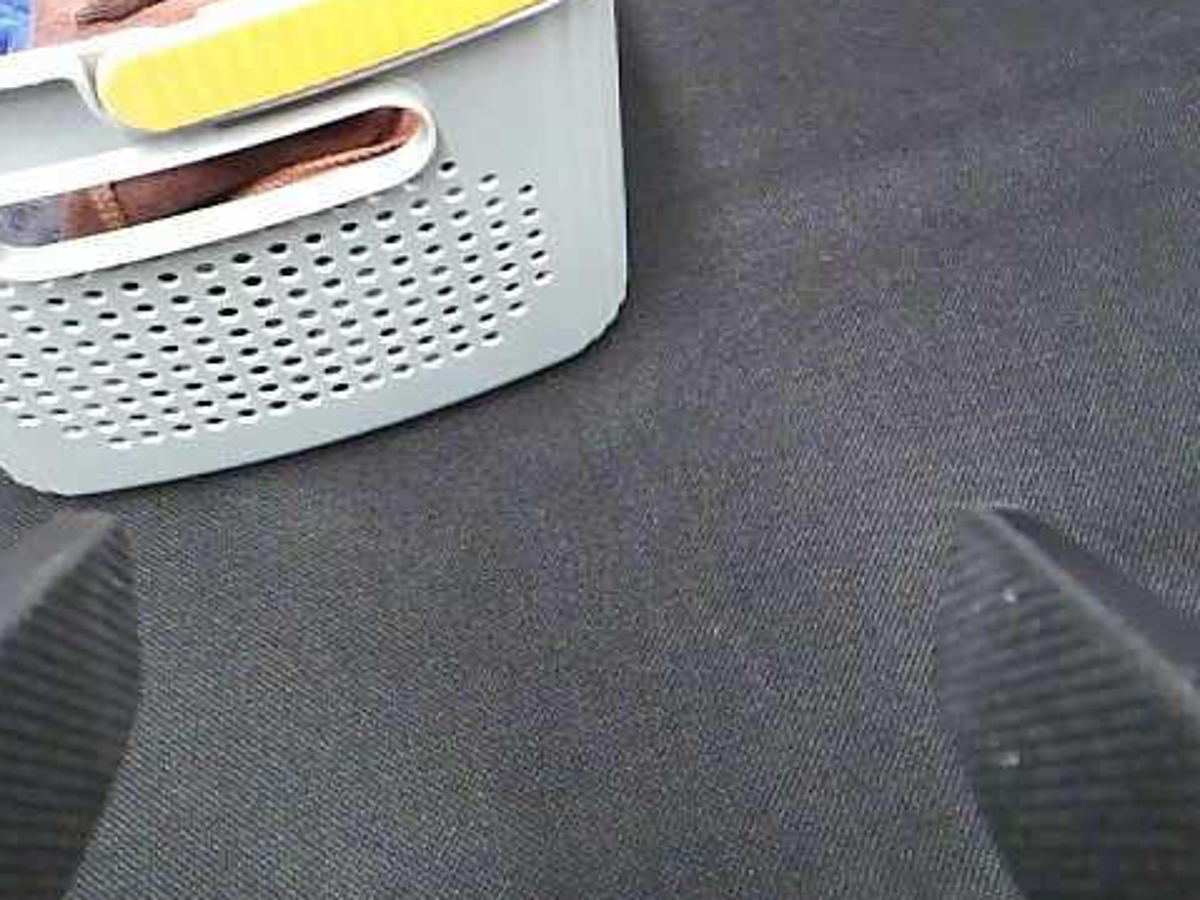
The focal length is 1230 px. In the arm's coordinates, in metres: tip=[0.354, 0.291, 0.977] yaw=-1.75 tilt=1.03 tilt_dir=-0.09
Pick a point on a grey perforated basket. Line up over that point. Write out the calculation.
Grey perforated basket: at (291, 314)
Where the gripper would land: below the image
Error right in the image ≈ -0.092 m
Error up in the image ≈ 0.166 m
Image right, in the arm's axes = (cos(yaw), sin(yaw)) = (cos(-1.75), sin(-1.75)) = (-0.178, -0.984)
Image up, in the arm's axes = (-sin(yaw), cos(yaw)) = (0.984, -0.178)
Move = error right × image right + error up × image up = -0.092 × (-0.178, -0.984) + 0.166 × (0.984, -0.178) = (0.180, 0.061) m
Goal = tip + move = (0.354, 0.291) + (0.180, 0.061) = (0.534, 0.352) m
Length of the move = √(0.180² + 0.061²) = 0.190 m
Already lined up (within 0.02 m)? 0.190 ≥ 0.02, so no
